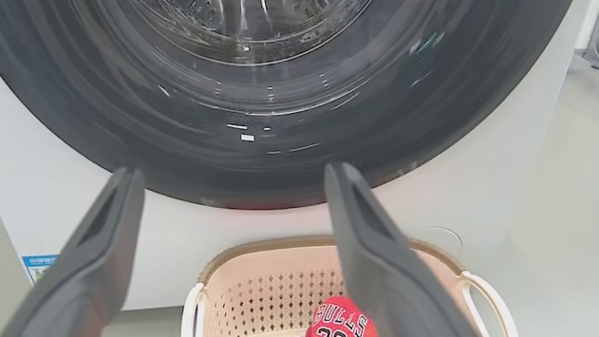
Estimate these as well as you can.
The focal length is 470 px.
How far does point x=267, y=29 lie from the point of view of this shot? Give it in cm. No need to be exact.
Its depth is about 42 centimetres.

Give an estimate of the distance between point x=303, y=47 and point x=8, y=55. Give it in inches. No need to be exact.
10 inches

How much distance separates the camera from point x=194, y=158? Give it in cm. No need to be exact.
Close to 42 centimetres.

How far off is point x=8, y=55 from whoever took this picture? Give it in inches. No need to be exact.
13 inches or so.

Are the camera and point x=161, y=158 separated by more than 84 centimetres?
no

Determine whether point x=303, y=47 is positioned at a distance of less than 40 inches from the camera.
yes

